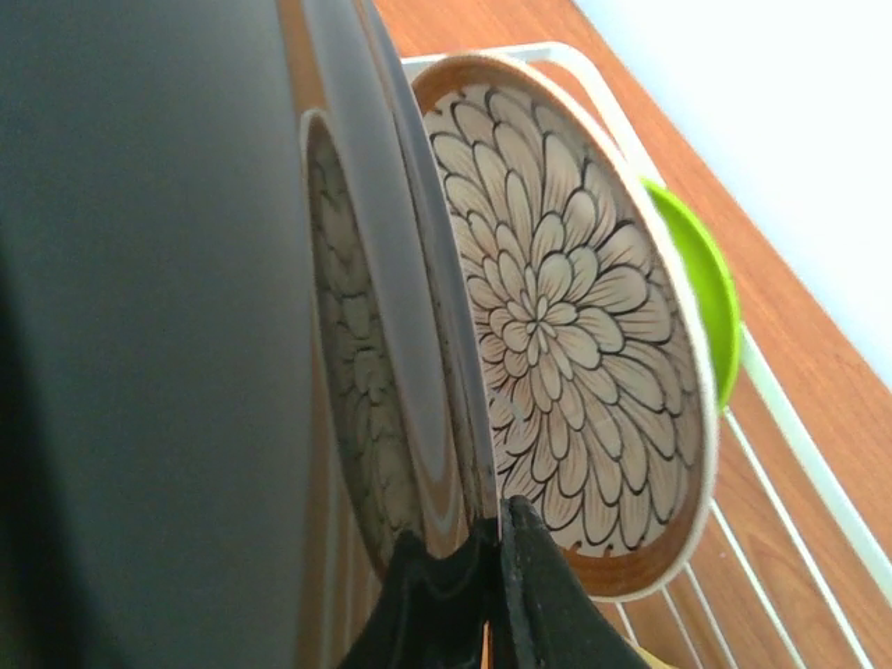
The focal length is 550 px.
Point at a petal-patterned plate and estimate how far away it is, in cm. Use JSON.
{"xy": [593, 344], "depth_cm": 20.2}
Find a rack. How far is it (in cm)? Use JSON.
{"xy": [559, 55], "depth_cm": 28.2}
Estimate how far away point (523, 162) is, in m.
0.20
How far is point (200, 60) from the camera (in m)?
0.12
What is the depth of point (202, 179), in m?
0.12
